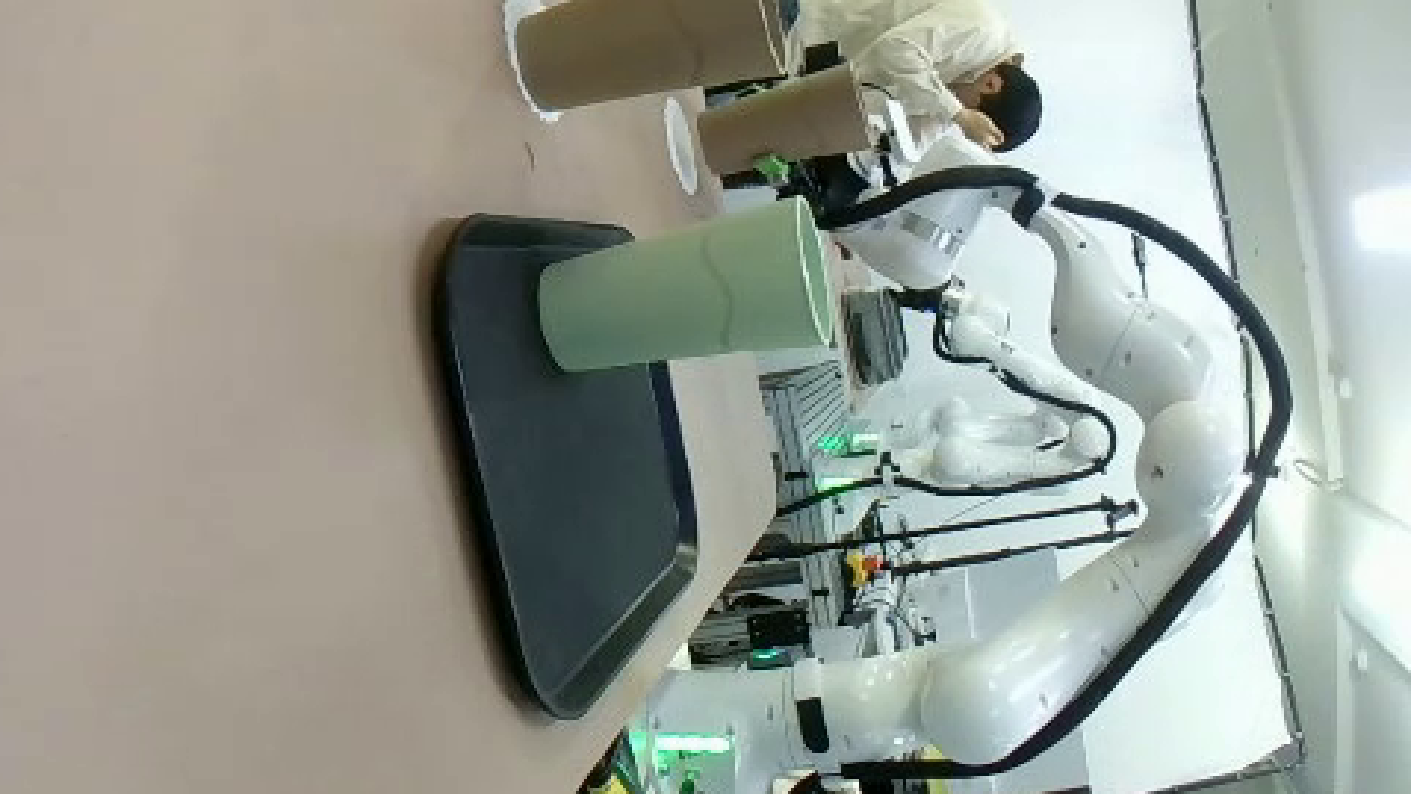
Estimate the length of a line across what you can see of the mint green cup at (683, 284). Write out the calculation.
Actual size ~ 6.6 cm
Endpoints: (678, 233), (690, 354)
Apparent size = sqrt((690 - 678)**2 + (354 - 233)**2) = 122 px
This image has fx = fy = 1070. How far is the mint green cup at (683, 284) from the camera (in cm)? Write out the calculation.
Depth = focal length * actual size / apparent size = 1070 * 6.6 / 122 = 57.9 cm
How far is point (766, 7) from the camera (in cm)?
59.7
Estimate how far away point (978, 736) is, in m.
0.967
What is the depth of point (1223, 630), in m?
3.456
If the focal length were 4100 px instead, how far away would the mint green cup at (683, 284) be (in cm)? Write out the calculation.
Depth = focal length * actual size / apparent size = 4100 * 6.6 / 122 = 221.8 cm
